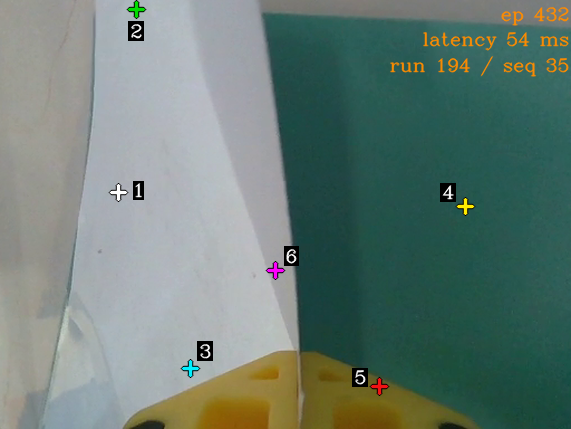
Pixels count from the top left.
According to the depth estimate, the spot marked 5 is seven centimetres from the camera.
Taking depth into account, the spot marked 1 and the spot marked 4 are sixteen centimetres apart.
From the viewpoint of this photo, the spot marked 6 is fourteen centimetres away.
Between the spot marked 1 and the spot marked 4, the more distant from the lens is the spot marked 1.
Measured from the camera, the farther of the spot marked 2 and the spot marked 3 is the spot marked 2.
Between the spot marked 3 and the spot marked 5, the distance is eleven centimetres.
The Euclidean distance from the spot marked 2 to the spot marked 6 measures fourteen centimetres.
